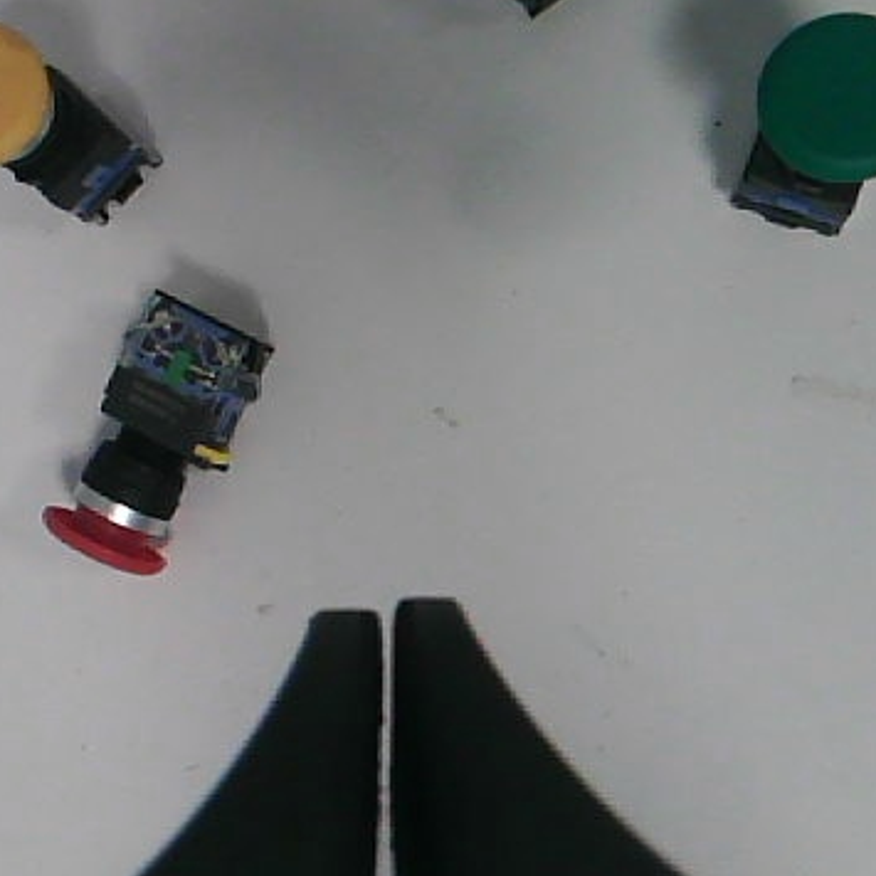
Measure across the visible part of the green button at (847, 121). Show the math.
Actual span ≈ 3.8 cm
Edges: (847, 13), (847, 181)
Span in the image = 181 − 13 = 168 px
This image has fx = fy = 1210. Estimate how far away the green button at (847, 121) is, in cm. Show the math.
Distance from the camera = focal length × actual span ÷ span in the image = 1210 × 3.8 ÷ 168 = 27.4 cm
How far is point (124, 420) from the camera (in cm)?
34.7
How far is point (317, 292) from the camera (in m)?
0.370
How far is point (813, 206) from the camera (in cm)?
31.3
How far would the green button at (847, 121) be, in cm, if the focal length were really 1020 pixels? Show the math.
Distance from the camera = focal length × actual span ÷ span in the image = 1020 × 3.8 ÷ 168 = 23.1 cm
